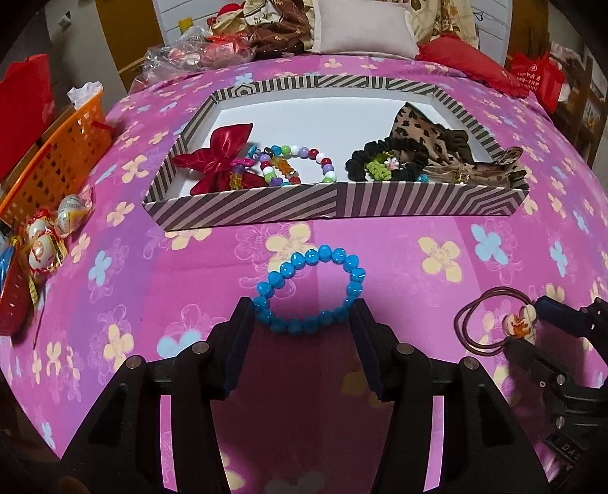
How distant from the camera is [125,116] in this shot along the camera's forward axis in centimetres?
37.7

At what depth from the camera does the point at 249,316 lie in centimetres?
11.0

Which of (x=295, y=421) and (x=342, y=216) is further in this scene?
(x=342, y=216)

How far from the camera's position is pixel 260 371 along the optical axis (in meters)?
0.119

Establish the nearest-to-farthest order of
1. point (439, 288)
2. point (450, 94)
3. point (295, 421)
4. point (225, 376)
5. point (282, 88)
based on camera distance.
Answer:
point (225, 376), point (295, 421), point (439, 288), point (282, 88), point (450, 94)

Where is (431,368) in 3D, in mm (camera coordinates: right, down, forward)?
(45, 42, 64)

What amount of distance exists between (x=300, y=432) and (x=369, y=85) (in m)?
0.378

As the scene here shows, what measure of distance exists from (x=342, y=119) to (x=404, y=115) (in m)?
0.094

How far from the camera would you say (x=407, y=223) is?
0.532ft

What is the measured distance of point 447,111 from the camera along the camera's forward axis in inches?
9.22

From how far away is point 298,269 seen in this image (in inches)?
5.93

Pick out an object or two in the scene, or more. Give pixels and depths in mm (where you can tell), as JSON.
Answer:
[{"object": "bed", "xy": [435, 421]}, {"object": "striped box", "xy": [334, 203], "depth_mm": 153}]

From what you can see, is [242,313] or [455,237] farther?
[455,237]

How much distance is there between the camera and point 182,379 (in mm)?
61

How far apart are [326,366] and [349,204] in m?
0.103

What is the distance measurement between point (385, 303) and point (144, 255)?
0.192m

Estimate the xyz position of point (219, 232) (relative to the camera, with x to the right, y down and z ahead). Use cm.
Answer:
(-6.3, -1.2, 17.3)

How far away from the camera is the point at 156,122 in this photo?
0.328m
